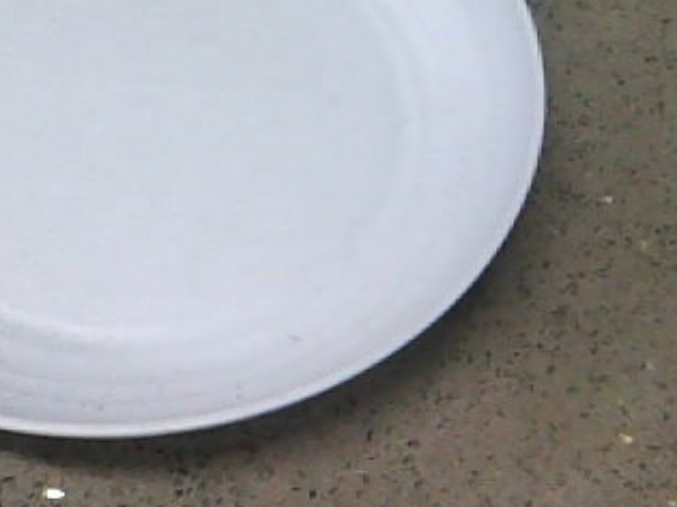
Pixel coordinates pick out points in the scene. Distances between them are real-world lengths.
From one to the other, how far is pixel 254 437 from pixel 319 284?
0.148ft

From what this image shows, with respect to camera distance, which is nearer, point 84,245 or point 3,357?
point 3,357

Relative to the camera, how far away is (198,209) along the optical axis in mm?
294

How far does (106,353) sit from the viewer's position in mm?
269

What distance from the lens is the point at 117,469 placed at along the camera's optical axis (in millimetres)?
256

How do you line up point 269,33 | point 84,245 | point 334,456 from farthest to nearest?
point 269,33 > point 84,245 > point 334,456

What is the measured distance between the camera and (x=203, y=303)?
280mm

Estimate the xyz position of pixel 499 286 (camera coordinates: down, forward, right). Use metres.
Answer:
(0.009, 0.293, 0.044)

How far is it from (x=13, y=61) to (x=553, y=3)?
0.571ft

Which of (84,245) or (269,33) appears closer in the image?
(84,245)

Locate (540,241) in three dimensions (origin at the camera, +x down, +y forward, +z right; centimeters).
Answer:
(-0.3, 30.2, 5.7)

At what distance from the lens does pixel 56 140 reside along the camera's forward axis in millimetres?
303

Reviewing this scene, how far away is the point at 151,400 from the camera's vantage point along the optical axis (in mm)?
253

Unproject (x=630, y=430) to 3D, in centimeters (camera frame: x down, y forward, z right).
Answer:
(4.5, 27.3, 7.4)

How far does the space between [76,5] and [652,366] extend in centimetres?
20.2

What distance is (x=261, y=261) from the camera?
0.288 meters

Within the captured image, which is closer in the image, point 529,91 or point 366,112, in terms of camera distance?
point 529,91

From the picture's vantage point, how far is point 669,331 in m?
0.290

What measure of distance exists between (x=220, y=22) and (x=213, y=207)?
69mm

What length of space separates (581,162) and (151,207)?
128 mm

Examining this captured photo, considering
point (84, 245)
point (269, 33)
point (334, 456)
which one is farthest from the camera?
point (269, 33)

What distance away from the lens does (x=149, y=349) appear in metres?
0.271

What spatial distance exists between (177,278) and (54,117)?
6.5 centimetres
